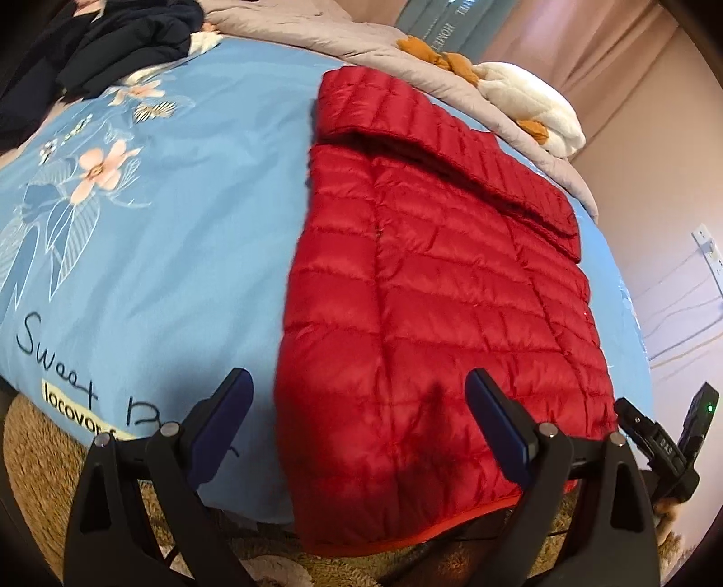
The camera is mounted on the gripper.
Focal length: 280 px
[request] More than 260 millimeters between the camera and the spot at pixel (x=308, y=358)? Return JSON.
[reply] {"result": false}
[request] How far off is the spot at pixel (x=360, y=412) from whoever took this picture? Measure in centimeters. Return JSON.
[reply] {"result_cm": 11.5}
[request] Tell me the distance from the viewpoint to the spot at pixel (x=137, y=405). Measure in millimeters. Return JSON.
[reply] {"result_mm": 94}
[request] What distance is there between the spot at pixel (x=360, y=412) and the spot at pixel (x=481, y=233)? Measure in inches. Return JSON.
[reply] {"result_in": 7.6}
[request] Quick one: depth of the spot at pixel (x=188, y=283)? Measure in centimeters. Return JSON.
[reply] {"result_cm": 13.5}
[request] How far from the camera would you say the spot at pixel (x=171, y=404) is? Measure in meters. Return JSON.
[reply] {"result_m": 0.104}
